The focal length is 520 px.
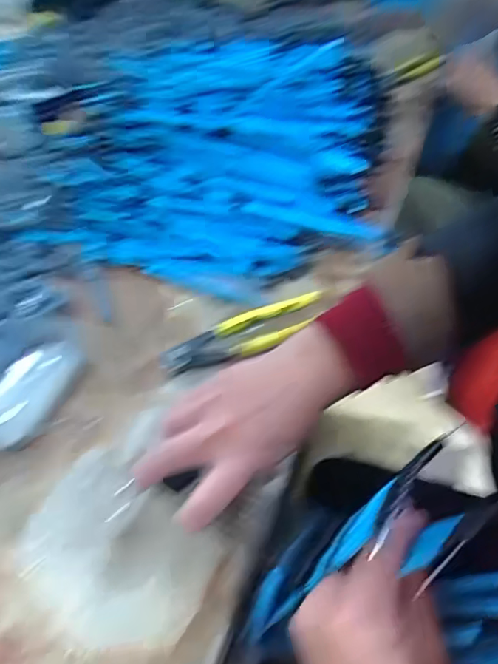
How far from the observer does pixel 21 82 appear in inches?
34.74

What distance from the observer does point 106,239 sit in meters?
0.595

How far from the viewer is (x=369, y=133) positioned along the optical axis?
582mm

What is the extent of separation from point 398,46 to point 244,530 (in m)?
1.090

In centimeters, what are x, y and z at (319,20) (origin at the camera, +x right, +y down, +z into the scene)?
(14.9, -65.7, 110.2)

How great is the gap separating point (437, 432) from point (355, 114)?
44.1 cm

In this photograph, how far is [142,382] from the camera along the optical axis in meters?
0.461

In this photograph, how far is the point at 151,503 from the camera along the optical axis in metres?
0.364

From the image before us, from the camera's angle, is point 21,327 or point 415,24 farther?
point 415,24

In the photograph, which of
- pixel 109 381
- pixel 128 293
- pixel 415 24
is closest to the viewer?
pixel 109 381

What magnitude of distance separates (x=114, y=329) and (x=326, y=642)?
359 mm

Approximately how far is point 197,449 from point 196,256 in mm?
287

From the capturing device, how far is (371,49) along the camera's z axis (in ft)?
3.510

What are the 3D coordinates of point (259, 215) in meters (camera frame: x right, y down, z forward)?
(0.011, -0.123, 0.553)

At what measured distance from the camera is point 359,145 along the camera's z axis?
0.563 metres

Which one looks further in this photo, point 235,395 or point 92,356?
point 92,356

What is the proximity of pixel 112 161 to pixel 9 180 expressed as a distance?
0.605 feet

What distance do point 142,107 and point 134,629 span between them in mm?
529

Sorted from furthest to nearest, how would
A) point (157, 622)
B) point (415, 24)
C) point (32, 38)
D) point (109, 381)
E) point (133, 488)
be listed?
point (32, 38)
point (415, 24)
point (109, 381)
point (133, 488)
point (157, 622)

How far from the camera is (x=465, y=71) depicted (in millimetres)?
878

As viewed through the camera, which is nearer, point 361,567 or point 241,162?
point 361,567

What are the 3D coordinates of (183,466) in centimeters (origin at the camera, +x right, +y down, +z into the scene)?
(-4.2, 8.5, 33.2)

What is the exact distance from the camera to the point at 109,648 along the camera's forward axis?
1.016ft
